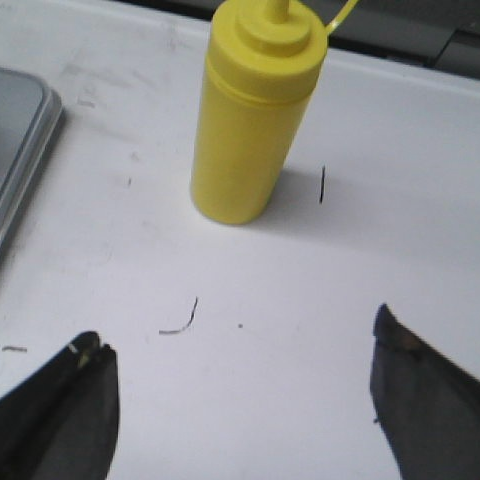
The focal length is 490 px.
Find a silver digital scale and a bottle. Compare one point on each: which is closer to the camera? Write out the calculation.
Silver digital scale: at (2, 112), depth ≈ 35.5 cm
Bottle: at (267, 44), depth ≈ 23.4 cm
Comparison: 23.4 < 35.5
Answer: bottle
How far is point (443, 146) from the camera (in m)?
0.452
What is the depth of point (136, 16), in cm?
47.2
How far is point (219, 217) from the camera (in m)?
0.374
